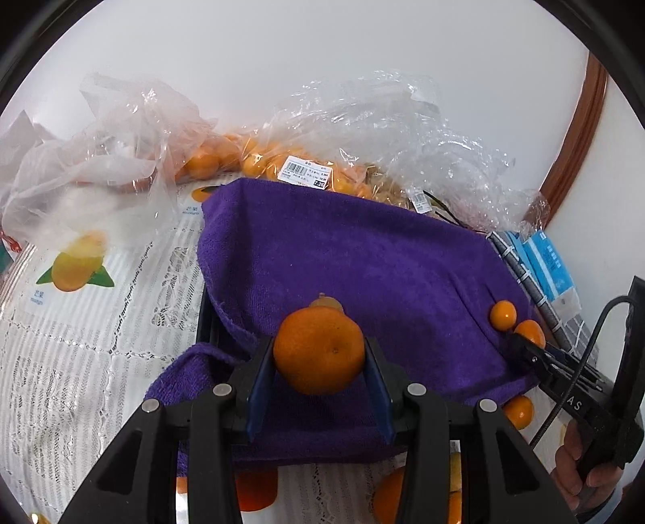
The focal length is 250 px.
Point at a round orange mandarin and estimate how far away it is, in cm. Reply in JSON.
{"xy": [319, 351], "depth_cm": 9.9}
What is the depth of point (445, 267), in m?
0.254
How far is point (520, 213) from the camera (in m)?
0.439
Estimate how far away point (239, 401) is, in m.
0.071
